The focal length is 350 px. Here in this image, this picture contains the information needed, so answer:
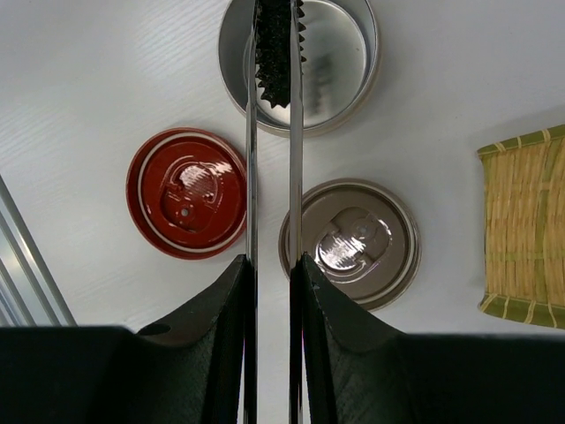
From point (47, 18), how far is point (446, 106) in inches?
14.12

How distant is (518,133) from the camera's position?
26.3 centimetres

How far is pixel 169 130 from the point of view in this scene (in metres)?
0.293

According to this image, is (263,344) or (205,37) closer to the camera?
(205,37)

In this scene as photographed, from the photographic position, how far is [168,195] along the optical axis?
1.047 ft

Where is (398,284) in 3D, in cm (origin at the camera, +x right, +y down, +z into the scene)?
(9.8, 5.9, 29.2)

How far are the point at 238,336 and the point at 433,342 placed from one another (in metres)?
0.080

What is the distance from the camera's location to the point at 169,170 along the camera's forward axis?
1.025ft

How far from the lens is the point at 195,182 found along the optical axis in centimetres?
31.2

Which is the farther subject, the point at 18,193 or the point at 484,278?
the point at 18,193

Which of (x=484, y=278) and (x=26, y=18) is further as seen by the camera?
(x=26, y=18)

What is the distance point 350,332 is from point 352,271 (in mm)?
233

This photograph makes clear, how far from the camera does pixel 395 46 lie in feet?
0.876

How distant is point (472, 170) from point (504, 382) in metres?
0.281

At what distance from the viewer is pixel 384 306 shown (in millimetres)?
296

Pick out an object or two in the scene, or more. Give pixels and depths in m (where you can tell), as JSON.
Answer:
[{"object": "open beige lunch box tin", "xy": [357, 88]}, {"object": "red lid", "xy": [187, 193], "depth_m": 0.315}, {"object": "beige lid", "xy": [352, 243], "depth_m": 0.297}, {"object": "yellow woven tray", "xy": [525, 230], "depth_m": 0.255}]

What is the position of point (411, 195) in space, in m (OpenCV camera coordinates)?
(0.107, -0.016, 0.285)

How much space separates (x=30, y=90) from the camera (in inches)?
12.97
